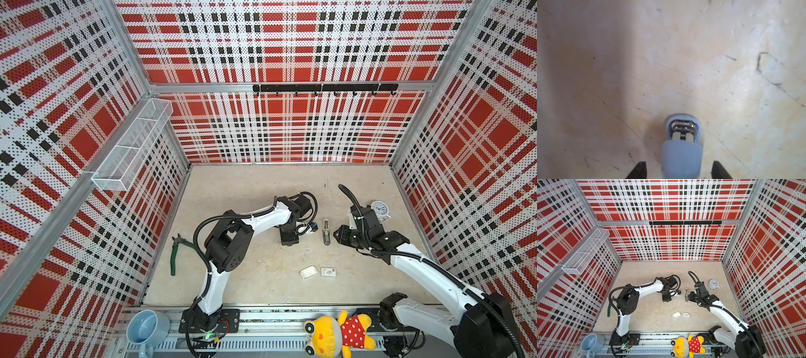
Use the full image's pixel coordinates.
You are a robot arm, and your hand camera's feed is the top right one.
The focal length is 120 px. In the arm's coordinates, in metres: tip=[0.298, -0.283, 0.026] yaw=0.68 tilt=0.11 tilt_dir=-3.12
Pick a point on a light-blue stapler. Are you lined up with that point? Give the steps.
Light-blue stapler: at (682, 160)
Going straight down, the gripper lands at: (679, 149)
Offset right in the image ~ 0.003 m
Offset up in the image ~ 0.028 m, after correcting for the viewing angle (in raw pixels, the point is below the landing spot)
Image right, in the arm's axes = (cos(yaw), sin(yaw)) = (cos(0.68), sin(0.68)) = (0.778, 0.629)
Image up, in the arm's axes = (-sin(yaw), cos(yaw)) = (-0.629, 0.778)
Move = offset right * image right + offset up * image up = 0.003 * (0.778, 0.629) + 0.028 * (-0.629, 0.778) = (-0.015, 0.024) m
Goal = tip + move = (0.298, -0.283) + (-0.015, 0.024) = (0.283, -0.259) m
Length of the move = sqrt((-0.015)**2 + 0.024**2) = 0.028 m
Lined up (within 0.02 m)? 0.028 >= 0.02, so no
